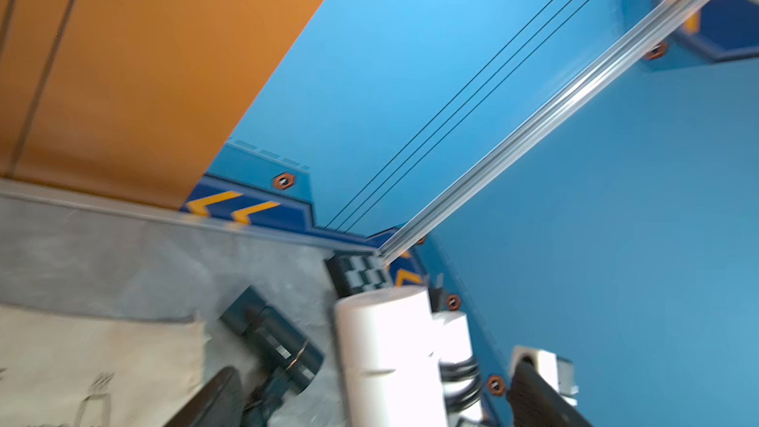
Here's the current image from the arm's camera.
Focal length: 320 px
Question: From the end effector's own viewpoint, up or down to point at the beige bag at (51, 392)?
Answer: down

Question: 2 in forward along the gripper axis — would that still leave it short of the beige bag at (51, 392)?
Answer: yes

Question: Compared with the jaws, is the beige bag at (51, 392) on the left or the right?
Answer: left

